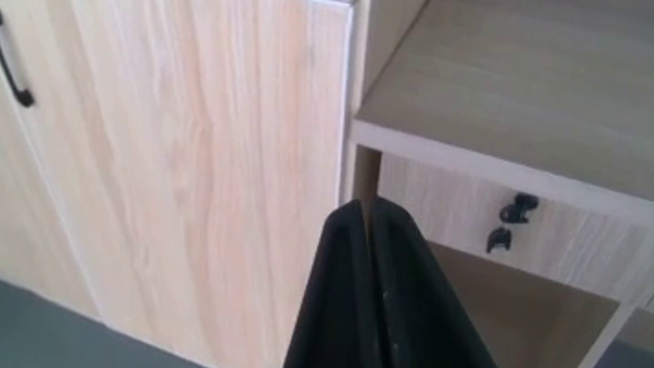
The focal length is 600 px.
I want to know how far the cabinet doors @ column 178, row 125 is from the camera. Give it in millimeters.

652 mm.

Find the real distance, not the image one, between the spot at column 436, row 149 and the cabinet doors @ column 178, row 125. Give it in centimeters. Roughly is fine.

28 cm.

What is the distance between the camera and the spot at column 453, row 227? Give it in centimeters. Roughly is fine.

62 cm.

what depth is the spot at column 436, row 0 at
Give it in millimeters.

730 mm.

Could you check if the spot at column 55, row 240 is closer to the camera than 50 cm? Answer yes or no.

No.

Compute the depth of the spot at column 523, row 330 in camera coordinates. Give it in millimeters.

963 mm.

